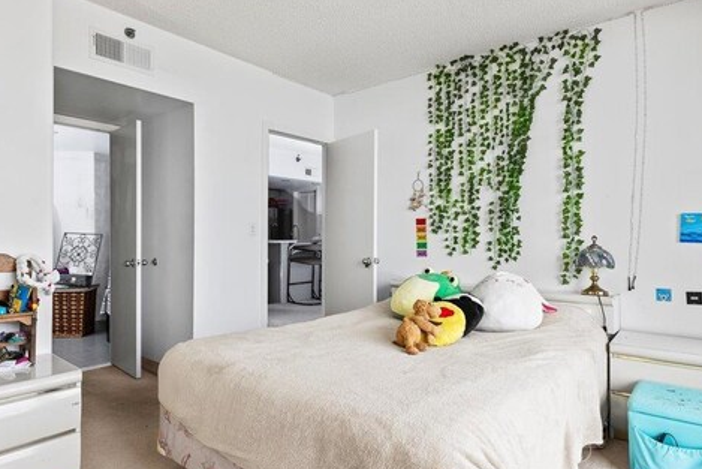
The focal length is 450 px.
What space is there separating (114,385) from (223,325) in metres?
0.95

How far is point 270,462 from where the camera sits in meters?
1.54

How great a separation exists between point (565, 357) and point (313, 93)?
348 centimetres

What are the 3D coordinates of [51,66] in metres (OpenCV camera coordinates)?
(-1.60, -0.89, 2.52)

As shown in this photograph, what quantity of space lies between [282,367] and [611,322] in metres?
2.17

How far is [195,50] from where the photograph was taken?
359 cm

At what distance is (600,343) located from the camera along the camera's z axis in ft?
8.04

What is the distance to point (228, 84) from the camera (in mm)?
3818

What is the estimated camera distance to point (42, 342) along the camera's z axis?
2.43 metres

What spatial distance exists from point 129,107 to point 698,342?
4.32m

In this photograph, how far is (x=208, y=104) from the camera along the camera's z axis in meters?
3.69

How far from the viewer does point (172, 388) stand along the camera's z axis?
6.72ft

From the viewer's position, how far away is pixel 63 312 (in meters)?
5.19

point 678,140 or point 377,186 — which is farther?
point 377,186

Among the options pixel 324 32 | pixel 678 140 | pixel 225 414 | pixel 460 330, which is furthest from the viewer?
pixel 324 32

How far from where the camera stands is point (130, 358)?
388 centimetres

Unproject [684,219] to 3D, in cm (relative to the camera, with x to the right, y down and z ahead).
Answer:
(205, -9, 274)

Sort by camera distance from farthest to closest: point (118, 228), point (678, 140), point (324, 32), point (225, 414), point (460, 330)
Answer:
point (118, 228)
point (324, 32)
point (678, 140)
point (460, 330)
point (225, 414)

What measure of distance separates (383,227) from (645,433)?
104 inches

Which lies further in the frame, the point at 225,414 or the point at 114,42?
the point at 114,42

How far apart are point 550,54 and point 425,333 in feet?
7.79

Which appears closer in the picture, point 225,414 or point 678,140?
point 225,414

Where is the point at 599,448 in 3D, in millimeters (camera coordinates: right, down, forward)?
(1381, 1190, 2437)
